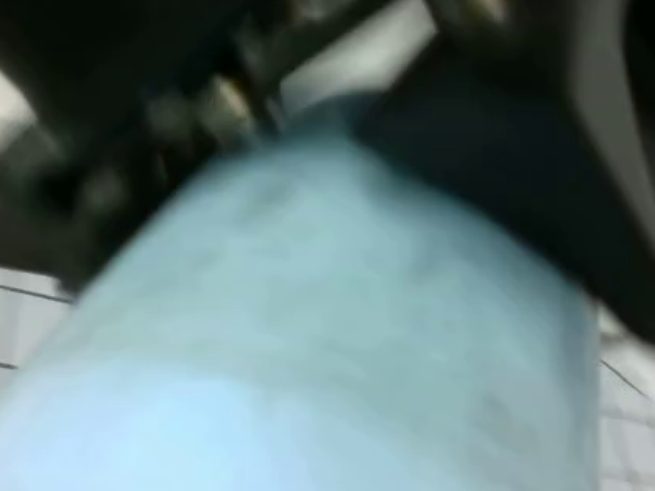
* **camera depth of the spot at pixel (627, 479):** 62.4 cm
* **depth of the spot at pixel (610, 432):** 65.0 cm
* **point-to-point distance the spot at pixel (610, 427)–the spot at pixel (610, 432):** 0.5 cm
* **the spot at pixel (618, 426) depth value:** 65.9 cm
